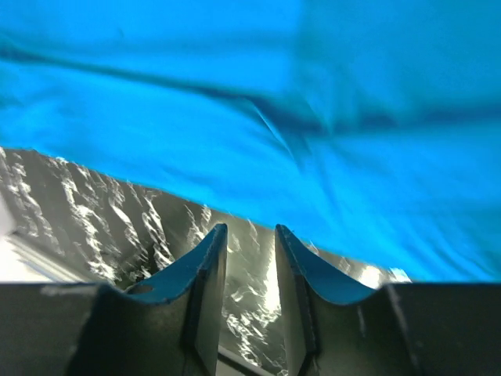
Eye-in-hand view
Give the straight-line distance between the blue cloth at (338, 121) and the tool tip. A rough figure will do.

4 in

